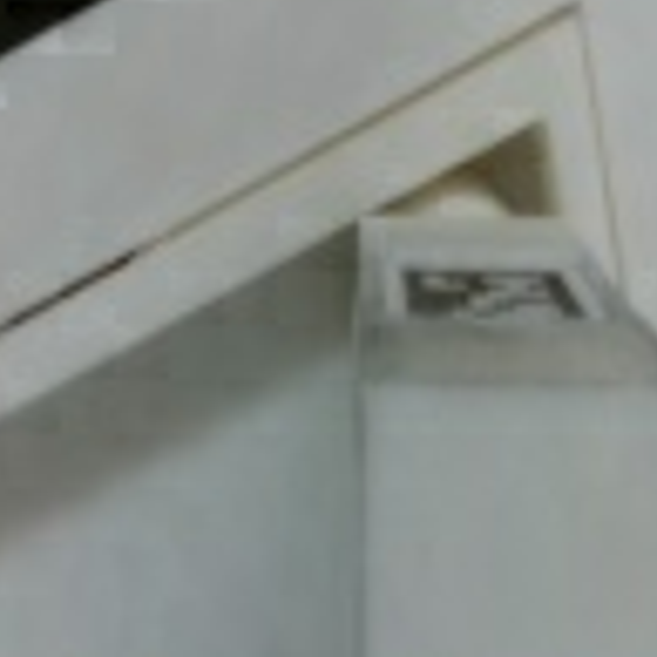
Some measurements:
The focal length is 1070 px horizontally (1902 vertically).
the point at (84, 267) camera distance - 6.3 inches
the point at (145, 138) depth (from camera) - 6.2 inches
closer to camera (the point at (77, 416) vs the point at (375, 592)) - the point at (375, 592)
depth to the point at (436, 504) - 3.8 inches
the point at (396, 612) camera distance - 3.8 inches
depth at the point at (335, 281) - 7.3 inches
